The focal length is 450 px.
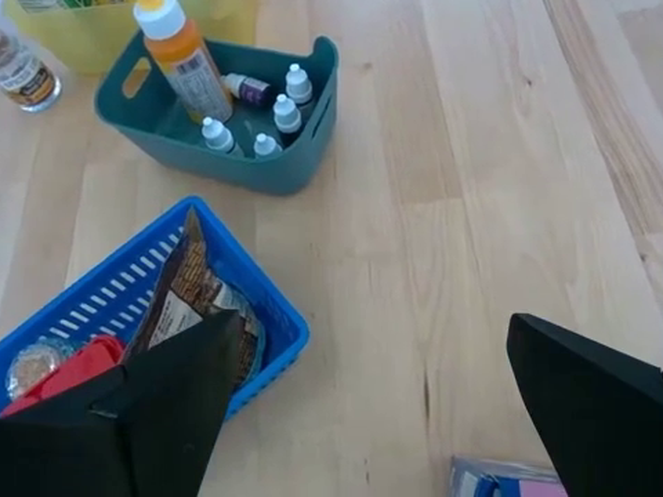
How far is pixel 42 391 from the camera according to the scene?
0.197m

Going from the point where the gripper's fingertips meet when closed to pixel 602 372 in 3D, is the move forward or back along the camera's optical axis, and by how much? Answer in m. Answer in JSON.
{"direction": "back", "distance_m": 0.035}

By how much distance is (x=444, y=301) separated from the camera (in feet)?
0.891

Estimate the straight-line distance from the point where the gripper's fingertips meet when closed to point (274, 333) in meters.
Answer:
0.166

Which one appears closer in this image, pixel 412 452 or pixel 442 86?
pixel 412 452

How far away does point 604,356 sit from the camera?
0.079m

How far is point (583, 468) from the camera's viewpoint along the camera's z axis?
0.079 metres

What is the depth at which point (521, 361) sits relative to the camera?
0.327 feet

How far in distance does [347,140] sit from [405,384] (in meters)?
0.176

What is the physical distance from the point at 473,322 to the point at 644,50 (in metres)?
0.244

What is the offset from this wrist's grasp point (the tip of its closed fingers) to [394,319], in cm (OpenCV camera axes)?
(2.8, 2.3, 16.2)

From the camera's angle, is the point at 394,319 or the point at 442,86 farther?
the point at 442,86

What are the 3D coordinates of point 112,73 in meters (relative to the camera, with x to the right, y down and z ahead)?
(-0.150, -0.120, 0.306)

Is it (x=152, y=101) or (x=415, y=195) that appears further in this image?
(x=152, y=101)

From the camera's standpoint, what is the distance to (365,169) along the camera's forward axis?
1.039 feet

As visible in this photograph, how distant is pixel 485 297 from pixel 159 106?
277 mm

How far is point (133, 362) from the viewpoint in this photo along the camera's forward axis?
0.076 m

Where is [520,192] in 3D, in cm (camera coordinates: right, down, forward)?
(12.4, -3.7, 29.3)

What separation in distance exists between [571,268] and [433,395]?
11.4 centimetres

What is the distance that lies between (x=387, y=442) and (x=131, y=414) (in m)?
0.211

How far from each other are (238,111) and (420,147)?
0.472 ft

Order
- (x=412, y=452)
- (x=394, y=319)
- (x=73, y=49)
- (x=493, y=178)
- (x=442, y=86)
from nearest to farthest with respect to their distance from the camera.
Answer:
(x=412, y=452)
(x=394, y=319)
(x=493, y=178)
(x=442, y=86)
(x=73, y=49)

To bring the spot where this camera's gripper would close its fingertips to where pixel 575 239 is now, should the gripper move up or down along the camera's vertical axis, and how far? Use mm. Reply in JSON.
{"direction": "up", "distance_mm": 26}

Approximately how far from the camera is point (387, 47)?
358mm

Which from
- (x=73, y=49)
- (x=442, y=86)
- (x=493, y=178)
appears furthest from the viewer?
(x=73, y=49)

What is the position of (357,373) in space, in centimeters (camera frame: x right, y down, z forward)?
(1.5, 7.4, 26.2)

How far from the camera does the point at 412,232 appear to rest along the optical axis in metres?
0.292
